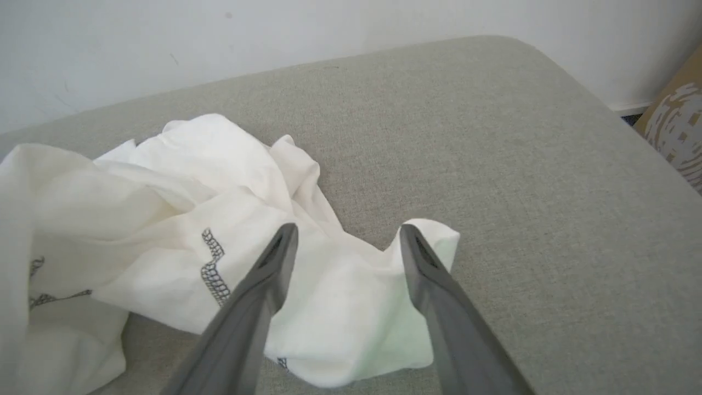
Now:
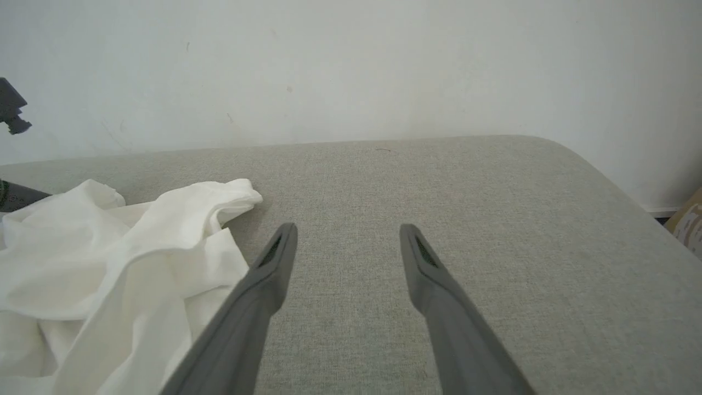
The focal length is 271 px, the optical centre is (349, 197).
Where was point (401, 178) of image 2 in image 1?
[348, 93]
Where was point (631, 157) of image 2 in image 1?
[601, 51]
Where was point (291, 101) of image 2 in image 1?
[235, 30]
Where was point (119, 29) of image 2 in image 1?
out of view
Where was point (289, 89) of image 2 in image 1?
[229, 17]
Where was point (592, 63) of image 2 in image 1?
out of view
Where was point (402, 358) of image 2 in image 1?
hidden
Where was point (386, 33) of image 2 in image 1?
out of view
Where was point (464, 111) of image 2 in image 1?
[422, 18]
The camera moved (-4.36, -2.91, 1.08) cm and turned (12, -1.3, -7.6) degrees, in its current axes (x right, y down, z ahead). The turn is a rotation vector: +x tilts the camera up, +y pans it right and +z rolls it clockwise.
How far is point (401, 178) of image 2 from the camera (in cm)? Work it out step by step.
Match in image 1: (348, 93)
Lens distortion: small
Without the rotation = (348, 93) rotated by (-12, 1.3, 7.6) degrees = (363, 155)
Shift in x = 363 - 401 = -38 px
Pixels from centre = 363 - 349 = 14 px
Depth = (focal length * move right - pixels from centre * move ahead) / shift = (271 * (-4.36) - 14 * 1.08) / (-38) = (-1181.56 - 15.12) / (-38) = -1196.68 / (-38) = 31.5 cm
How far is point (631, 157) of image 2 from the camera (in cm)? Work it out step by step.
Match in image 1: (601, 51)
Lens distortion: too large to triangulate
Depth by eye ~ 57.3 cm
